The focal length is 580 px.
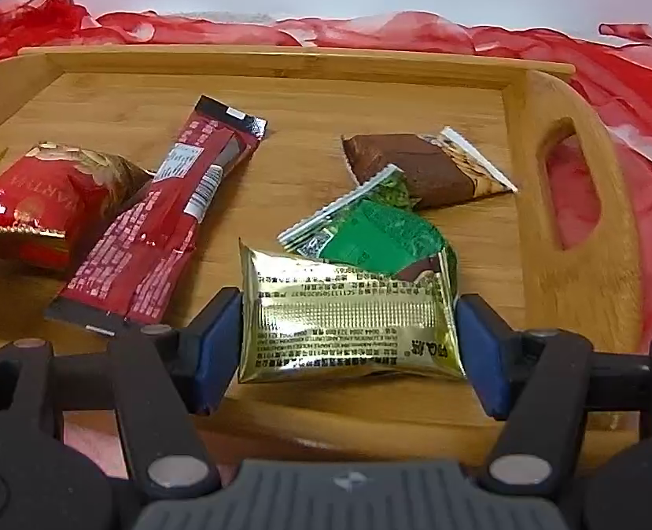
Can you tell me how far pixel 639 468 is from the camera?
57 millimetres

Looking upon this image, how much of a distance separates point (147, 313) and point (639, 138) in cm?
25.9

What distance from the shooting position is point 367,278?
15.4cm

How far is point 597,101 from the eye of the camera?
326 millimetres

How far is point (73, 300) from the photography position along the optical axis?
0.177 metres

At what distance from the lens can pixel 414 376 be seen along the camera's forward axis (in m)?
0.152

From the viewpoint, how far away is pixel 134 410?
7.5 centimetres

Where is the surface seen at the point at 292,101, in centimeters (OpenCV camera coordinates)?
(-1.9, -9.0, 31.7)

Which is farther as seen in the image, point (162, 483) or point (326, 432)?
point (326, 432)

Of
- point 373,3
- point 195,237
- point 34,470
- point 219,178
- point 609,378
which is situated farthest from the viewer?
point 373,3

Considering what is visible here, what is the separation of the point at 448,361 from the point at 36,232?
137 millimetres

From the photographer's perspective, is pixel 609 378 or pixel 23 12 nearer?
pixel 609 378

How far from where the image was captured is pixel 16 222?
18.2 cm

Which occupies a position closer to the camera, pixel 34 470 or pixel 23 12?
pixel 34 470

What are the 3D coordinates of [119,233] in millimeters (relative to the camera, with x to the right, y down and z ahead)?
(-75, -9, 205)

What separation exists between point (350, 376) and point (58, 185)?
128 mm

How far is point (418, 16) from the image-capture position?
0.414m

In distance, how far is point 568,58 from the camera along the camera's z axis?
394mm

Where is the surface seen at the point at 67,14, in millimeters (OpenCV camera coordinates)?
(-282, -256, 543)

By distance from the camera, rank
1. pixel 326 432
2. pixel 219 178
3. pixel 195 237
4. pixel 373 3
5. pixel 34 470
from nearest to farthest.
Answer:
pixel 34 470, pixel 326 432, pixel 195 237, pixel 219 178, pixel 373 3

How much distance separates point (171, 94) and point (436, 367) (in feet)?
0.839

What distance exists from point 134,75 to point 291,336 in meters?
0.279

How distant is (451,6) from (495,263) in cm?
39.6
